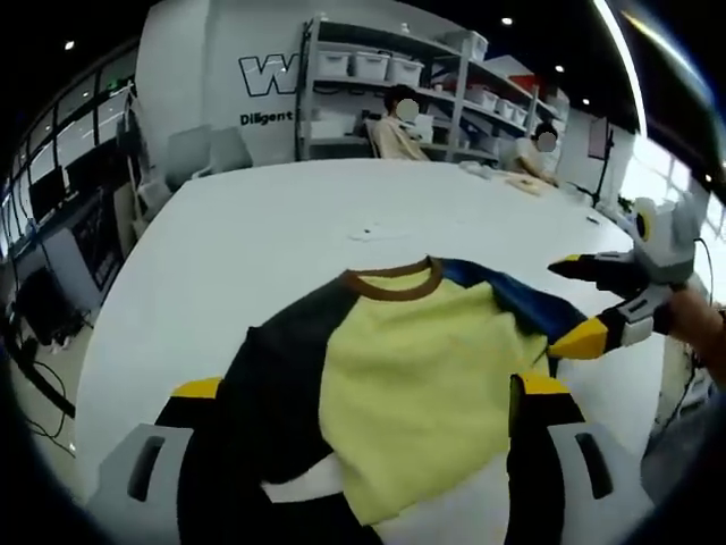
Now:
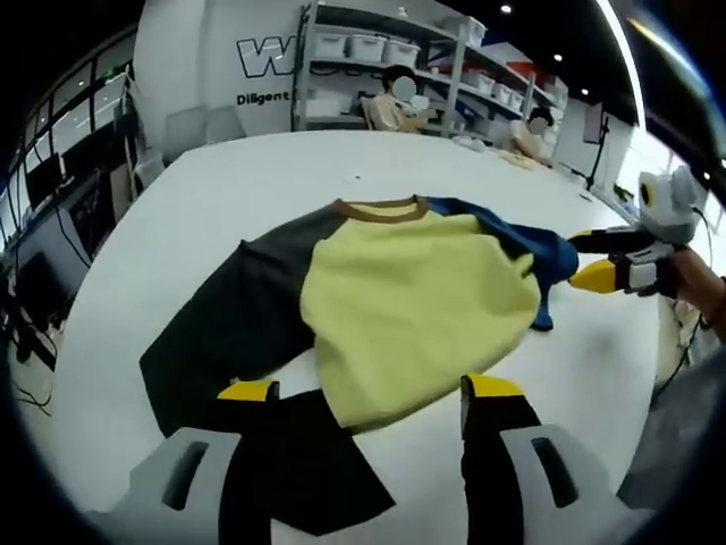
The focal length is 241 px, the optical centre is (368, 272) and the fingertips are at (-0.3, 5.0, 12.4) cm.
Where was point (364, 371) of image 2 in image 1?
[381, 483]
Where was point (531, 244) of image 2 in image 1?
[546, 324]
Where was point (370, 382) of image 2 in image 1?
[385, 491]
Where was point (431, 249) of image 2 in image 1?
[446, 334]
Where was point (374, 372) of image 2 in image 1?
[389, 482]
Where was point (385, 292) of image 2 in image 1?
[399, 393]
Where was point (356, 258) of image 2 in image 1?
[370, 353]
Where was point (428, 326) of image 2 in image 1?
[441, 430]
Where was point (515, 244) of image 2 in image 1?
[530, 323]
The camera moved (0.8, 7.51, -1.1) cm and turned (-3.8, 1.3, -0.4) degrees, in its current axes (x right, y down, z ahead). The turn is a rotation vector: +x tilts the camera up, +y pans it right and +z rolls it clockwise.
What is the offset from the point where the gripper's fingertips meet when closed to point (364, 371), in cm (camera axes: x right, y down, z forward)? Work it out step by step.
Same point in image 1: (381, 483)
Lens distortion: too large to triangulate
Depth by eye ≈ 13.6 cm
Right of the camera ≈ -0.2 cm
Down from the camera ≈ 5.9 cm
Offset = (right, down, depth) - fingertips = (-0.2, 5.9, 13.6) - (-0.3, 5.0, 12.4) = (0.1, 0.9, 1.2) cm
Is that point where the fingertips would close? maybe
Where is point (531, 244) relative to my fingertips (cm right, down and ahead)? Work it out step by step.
Same point in image 1: (546, 324)
Lens distortion: too large to triangulate
Depth by eye ≈ 22.5 cm
Right of the camera ≈ 18.3 cm
Down from the camera ≈ -3.1 cm
Offset = (right, down, depth) - fingertips = (18.3, -3.1, 22.5) - (-0.3, 5.0, 12.4) = (18.6, -8.1, 10.1) cm
Is that point where the fingertips would close? no
